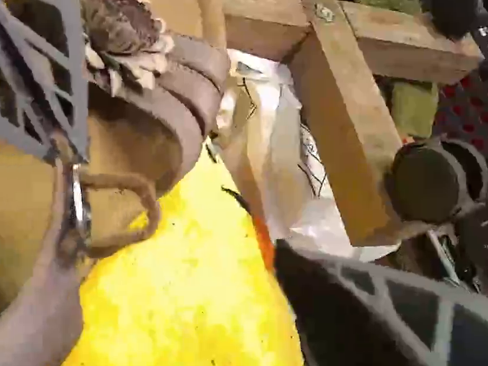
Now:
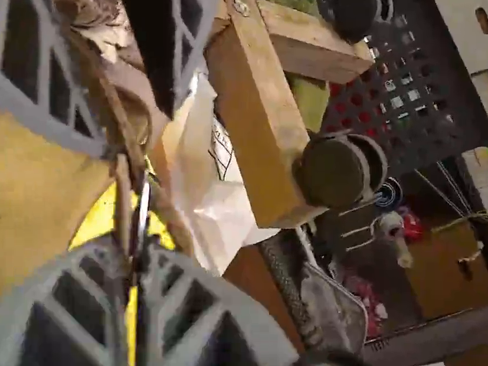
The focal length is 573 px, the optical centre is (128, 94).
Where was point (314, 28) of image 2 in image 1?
[409, 27]
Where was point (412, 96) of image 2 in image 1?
out of view
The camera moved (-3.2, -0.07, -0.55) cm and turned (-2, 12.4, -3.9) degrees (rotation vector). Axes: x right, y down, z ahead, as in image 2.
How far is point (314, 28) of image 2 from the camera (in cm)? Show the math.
In image 1: (409, 27)
Lens distortion: too large to triangulate
Depth by eye: about 48.8 cm
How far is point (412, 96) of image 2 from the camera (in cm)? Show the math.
In image 1: out of view, so can't triangulate
Depth by eye: about 72.2 cm
